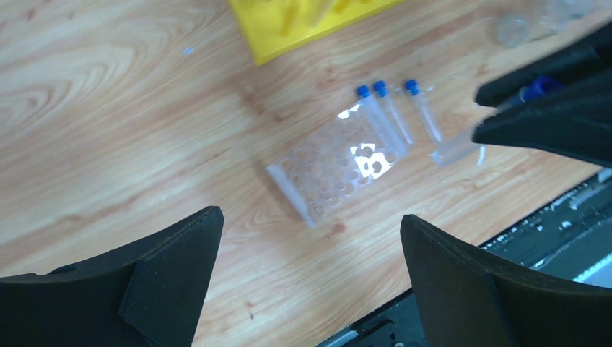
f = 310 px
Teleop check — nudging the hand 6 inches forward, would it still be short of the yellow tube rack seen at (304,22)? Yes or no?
Yes

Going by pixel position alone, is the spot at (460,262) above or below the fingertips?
Below

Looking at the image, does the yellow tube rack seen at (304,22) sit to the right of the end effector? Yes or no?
No

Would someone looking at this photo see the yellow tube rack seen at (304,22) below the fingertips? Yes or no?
No

